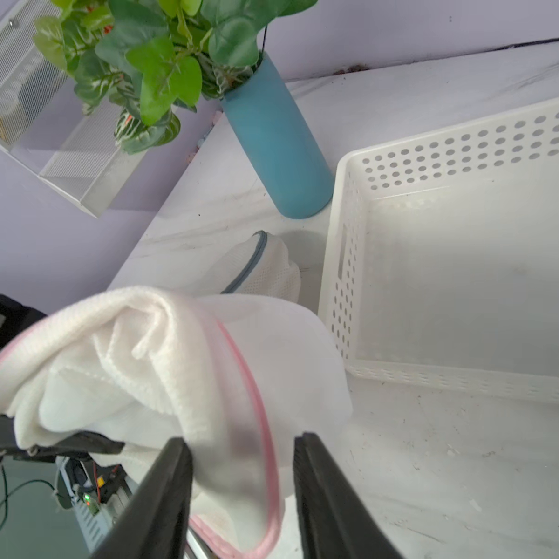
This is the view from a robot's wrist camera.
Q1. Distance the end effector must still advance to draw even with the white cloth at pixel column 147, row 365? (in millimeters) Just the number.
A1. 15

Q2. Could you tell me the side and height adjustment to line the gripper up with the white cloth at pixel column 147, row 365? (in millimeters) Just the number. Positive means right and up.
A2. [-30, 18]

